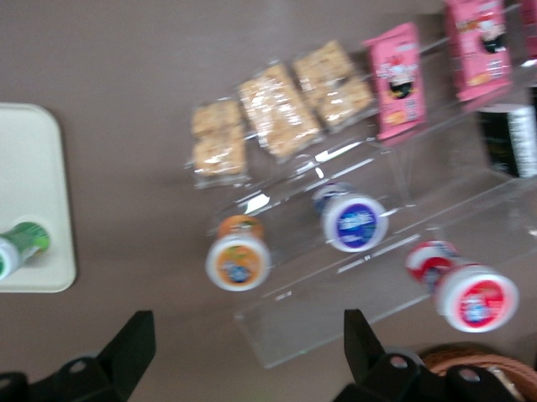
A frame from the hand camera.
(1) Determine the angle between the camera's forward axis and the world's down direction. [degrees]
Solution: About 14 degrees
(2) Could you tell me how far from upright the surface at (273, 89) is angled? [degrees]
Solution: About 76 degrees
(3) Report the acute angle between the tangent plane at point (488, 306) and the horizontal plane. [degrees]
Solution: About 1 degree
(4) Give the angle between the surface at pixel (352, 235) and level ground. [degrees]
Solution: About 2 degrees
